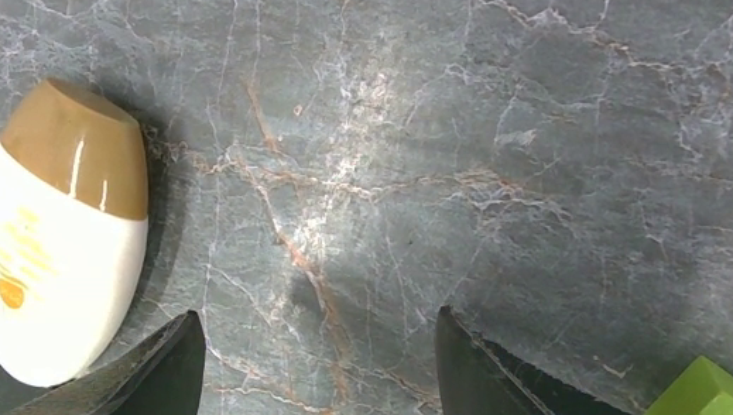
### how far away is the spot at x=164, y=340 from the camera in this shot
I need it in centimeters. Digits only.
11.6

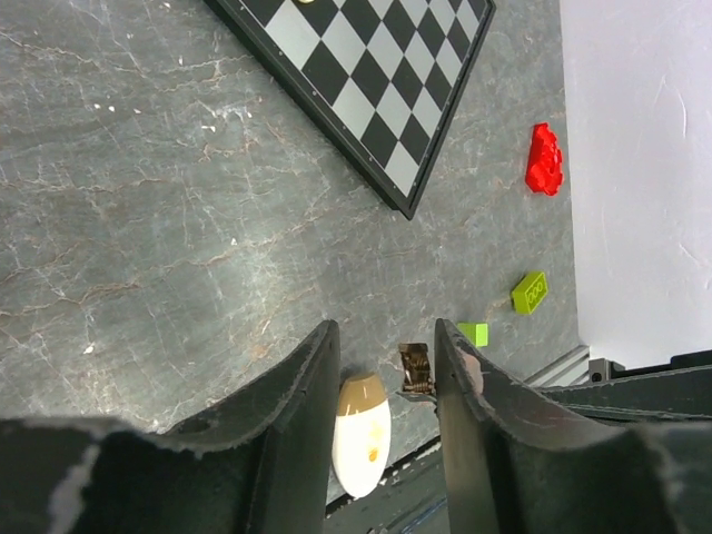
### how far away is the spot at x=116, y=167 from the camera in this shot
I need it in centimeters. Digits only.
27.7

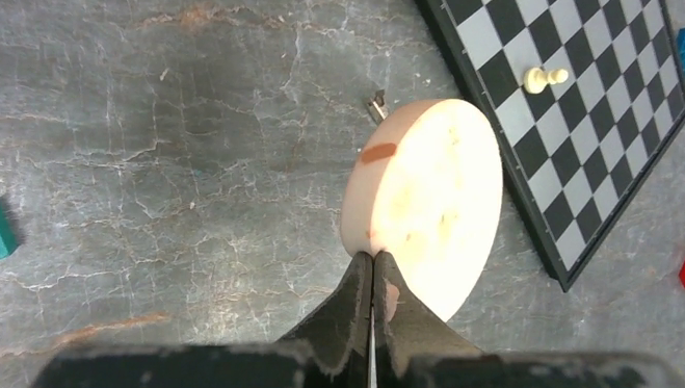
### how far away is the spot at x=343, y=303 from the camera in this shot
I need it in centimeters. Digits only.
9.7

